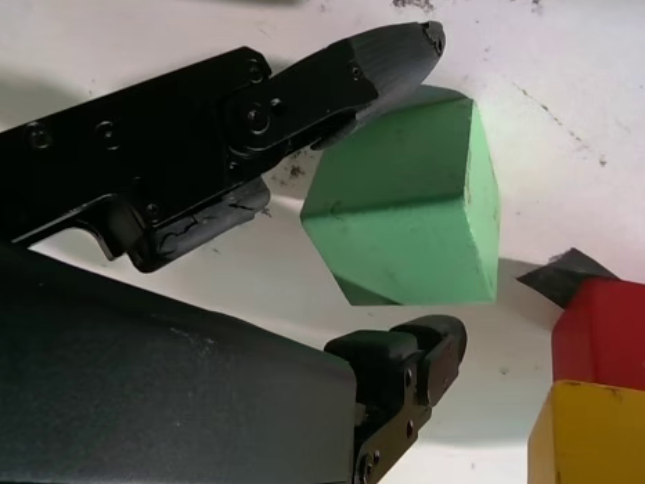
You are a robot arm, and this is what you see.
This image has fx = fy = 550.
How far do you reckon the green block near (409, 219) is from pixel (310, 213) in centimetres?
2.9 cm

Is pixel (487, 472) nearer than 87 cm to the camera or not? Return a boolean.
True

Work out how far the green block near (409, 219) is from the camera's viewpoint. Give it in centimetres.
14.2 cm

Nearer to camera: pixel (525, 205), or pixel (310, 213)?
Pixel (310, 213)

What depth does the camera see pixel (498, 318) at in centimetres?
25.1 cm

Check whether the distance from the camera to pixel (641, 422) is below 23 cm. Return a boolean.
True

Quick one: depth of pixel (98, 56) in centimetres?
19.3 cm

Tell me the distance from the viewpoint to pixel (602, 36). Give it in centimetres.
14.6 cm

